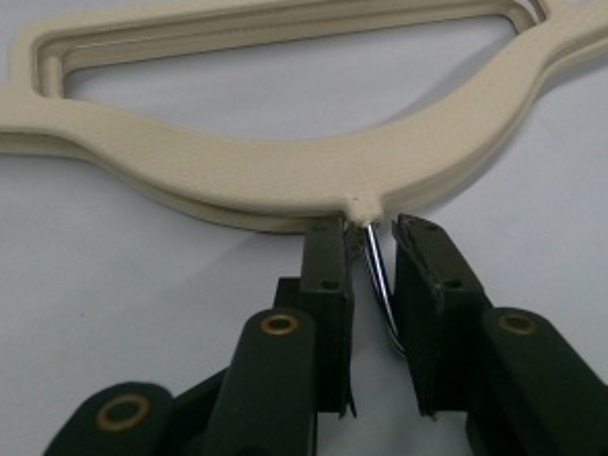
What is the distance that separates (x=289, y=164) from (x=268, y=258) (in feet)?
0.09

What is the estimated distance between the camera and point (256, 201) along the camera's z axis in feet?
0.35

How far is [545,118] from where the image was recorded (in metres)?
0.13

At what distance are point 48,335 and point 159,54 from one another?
84 millimetres

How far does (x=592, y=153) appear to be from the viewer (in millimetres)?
128

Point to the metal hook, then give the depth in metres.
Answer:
[378, 281], 0.091 metres

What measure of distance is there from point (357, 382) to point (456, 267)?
42 millimetres

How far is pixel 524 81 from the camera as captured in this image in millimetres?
120

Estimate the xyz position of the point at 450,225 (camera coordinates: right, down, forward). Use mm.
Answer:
(39, -1, 118)

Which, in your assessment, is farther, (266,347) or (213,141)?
(213,141)

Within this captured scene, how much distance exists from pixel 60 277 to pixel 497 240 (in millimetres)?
111

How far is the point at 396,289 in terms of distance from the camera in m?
0.09

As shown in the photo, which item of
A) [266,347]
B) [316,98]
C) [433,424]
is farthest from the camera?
[316,98]

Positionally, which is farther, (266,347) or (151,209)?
(151,209)

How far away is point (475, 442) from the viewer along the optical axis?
71mm

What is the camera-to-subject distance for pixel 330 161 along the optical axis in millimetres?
94

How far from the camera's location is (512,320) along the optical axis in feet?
0.22

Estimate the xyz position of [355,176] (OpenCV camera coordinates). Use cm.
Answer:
(1.1, -1.1, 9.3)
